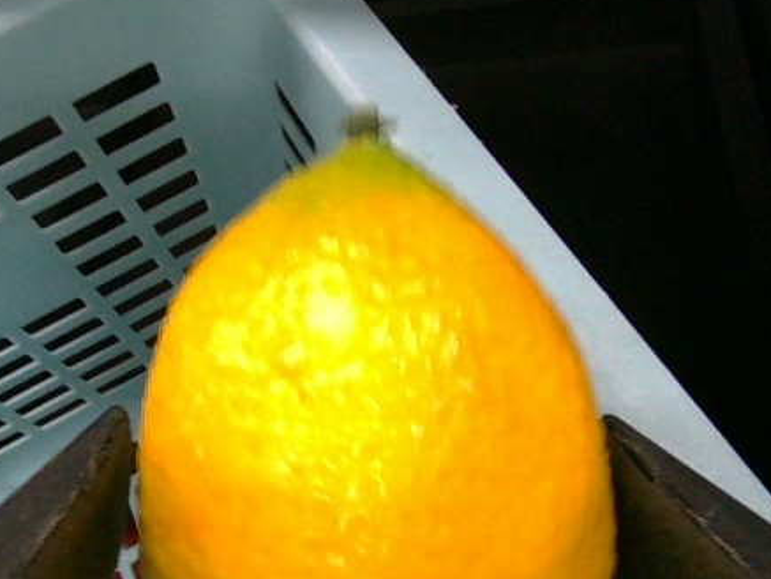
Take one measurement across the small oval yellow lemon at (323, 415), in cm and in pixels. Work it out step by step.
Real span ≈ 5.4 cm
Opposite edges: (143, 415), (597, 415)
Apparent span = 597 - 143 = 454 px
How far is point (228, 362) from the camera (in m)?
0.075
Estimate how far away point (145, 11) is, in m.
0.188
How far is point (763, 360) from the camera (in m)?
0.418
